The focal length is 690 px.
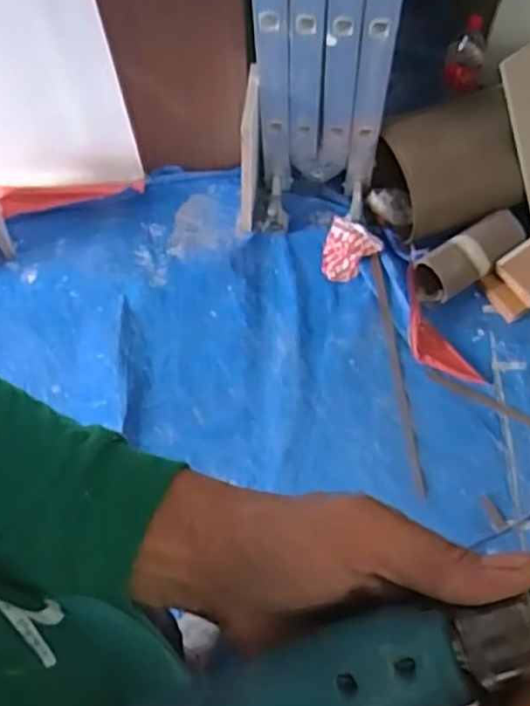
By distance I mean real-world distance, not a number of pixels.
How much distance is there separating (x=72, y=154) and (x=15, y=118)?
155 millimetres

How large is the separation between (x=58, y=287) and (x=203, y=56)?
0.656 metres

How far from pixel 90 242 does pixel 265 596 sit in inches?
62.71

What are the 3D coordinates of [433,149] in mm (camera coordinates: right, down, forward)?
(388, -467, 1567)

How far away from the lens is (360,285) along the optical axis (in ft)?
5.548

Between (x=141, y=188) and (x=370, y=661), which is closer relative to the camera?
(x=370, y=661)

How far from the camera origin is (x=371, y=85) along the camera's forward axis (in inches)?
57.15

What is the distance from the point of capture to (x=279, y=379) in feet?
5.363

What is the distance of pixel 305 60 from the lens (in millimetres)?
1407

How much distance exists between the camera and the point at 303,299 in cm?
168.7

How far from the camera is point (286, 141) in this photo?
1.620m

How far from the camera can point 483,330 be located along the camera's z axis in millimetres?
1604

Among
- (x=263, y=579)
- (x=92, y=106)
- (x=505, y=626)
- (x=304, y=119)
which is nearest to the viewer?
(x=505, y=626)

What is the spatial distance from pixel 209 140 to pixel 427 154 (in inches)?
21.40

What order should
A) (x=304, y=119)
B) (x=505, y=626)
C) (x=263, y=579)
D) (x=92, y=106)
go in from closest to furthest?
(x=505, y=626) < (x=263, y=579) < (x=304, y=119) < (x=92, y=106)

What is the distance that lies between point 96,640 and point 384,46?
1.302 metres

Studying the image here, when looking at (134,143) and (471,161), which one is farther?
(134,143)

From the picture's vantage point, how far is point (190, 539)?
0.305m

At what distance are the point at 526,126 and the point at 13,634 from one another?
5.090 ft

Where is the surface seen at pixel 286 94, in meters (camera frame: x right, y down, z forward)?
(0.048, -0.556, 1.492)

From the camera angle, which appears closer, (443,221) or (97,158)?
(443,221)

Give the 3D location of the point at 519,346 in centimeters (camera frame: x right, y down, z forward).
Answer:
(59.7, -1.5, 158.1)

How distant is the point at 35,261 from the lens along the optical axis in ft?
5.831
